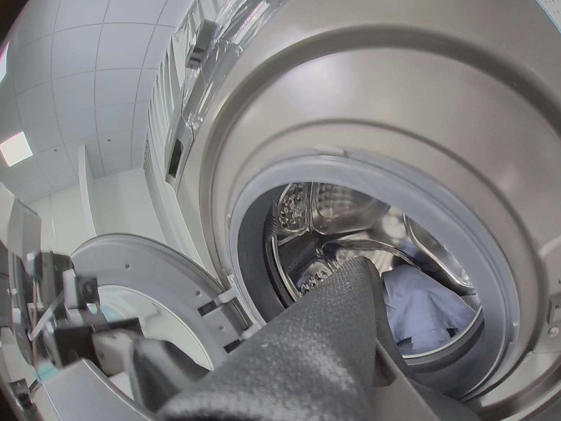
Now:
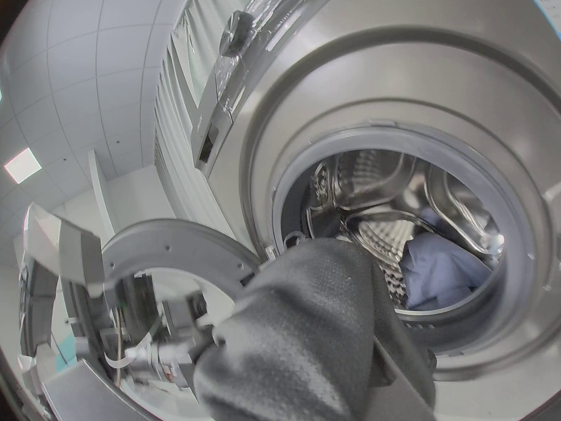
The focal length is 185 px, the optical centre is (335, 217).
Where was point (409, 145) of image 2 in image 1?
[366, 180]
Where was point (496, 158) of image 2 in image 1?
[482, 201]
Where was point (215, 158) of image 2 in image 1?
[181, 173]
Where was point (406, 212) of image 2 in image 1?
[384, 242]
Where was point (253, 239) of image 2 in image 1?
[216, 264]
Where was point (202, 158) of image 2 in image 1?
[171, 172]
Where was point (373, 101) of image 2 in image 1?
[328, 122]
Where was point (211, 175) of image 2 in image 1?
[178, 191]
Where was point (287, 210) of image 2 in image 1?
[245, 239]
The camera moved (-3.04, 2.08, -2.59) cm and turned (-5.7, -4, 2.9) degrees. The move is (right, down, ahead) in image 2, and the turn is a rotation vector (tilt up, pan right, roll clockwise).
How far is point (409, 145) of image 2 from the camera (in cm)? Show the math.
Match in image 1: (366, 180)
Lens distortion: too large to triangulate
Estimated depth ≈ 12.5 cm
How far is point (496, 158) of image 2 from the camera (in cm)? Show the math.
Match in image 1: (482, 201)
Lens distortion: too large to triangulate
Estimated depth ≈ 9.8 cm
